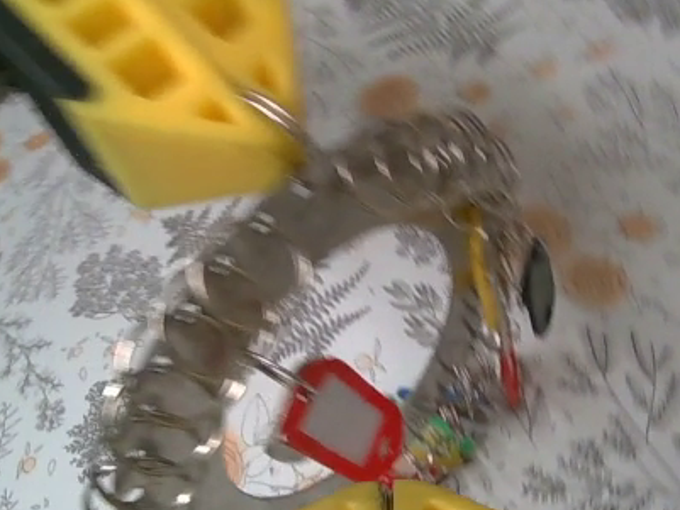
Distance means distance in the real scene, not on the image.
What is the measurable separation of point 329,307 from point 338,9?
26.6 centimetres

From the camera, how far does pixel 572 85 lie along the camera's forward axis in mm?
386

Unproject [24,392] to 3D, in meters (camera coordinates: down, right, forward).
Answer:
(0.076, -0.174, 0.373)

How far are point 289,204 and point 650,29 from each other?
35.1cm

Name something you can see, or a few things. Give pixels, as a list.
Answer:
- red tag (341, 419)

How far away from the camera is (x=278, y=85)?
0.419 ft

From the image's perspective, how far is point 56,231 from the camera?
447 mm

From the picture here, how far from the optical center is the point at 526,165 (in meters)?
0.36

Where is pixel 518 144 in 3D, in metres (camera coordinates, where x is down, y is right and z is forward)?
(-0.063, 0.101, 0.372)

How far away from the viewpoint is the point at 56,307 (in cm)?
40.5

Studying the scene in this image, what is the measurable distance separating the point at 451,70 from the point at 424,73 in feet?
0.06

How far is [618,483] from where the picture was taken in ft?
0.83

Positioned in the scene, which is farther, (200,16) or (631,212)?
(631,212)

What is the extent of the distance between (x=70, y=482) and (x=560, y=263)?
264mm

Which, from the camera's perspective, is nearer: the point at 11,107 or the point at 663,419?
the point at 663,419

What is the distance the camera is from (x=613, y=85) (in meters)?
0.38

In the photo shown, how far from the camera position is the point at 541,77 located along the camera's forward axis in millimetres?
397

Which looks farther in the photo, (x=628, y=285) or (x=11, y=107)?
(x=11, y=107)
